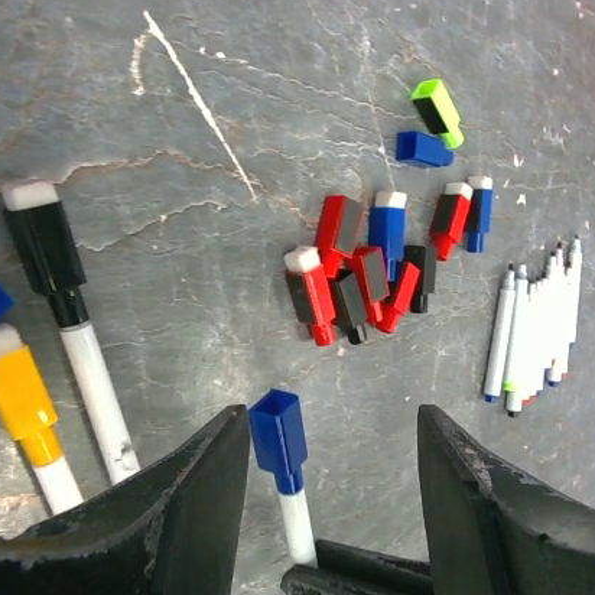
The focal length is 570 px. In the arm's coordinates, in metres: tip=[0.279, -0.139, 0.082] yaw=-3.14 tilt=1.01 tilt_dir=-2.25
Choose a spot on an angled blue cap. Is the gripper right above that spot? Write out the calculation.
Angled blue cap: pixel (278, 431)
Where the gripper would land: (268, 395)
Offset right in the picture ≈ 0.000 m
Offset up in the picture ≈ -0.010 m
Picture right, in the arm's axes = (cos(yaw), sin(yaw)) = (cos(-3.14), sin(-3.14)) = (-1.000, -0.002)
Picture up, in the arm's axes = (-sin(yaw), cos(yaw)) = (0.002, -1.000)
Move = offset right × picture right + offset up × picture up = 0.000 × (-1.000, -0.002) + (-0.010) × (0.002, -1.000) = (0.000, 0.010) m
Target = tip + move = (0.279, -0.139) + (0.000, 0.010) = (0.279, -0.129) m
Distance to move = √(0.000² + 0.010²) = 0.010 m
Lined up (within 0.02 m)? 0.010 < 0.02, so yes
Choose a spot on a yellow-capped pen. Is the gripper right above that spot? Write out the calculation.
Yellow-capped pen: pixel (5, 363)
Where the gripper would land: (268, 395)
Offset right in the picture ≈ -0.059 m
Offset up in the picture ≈ 0.013 m
Picture right, in the arm's axes = (cos(yaw), sin(yaw)) = (cos(-3.14), sin(-3.14)) = (-1.000, -0.002)
Picture up, in the arm's axes = (-sin(yaw), cos(yaw)) = (0.002, -1.000)
Move = offset right × picture right + offset up × picture up = -0.059 × (-1.000, -0.002) + 0.013 × (0.002, -1.000) = (0.059, -0.013) m
Target = tip + move = (0.279, -0.139) + (0.059, -0.013) = (0.338, -0.152) m
Distance to move = √(0.059² + (-0.013)²) = 0.060 m
Lined up (within 0.02 m)? 0.060 ≥ 0.02, so no
